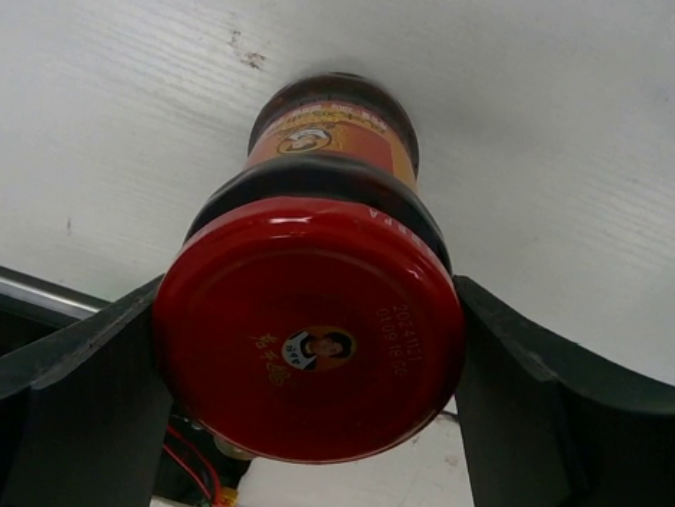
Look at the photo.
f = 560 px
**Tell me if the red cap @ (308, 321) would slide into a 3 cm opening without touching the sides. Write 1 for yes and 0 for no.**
0

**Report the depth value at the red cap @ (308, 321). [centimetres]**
11.1

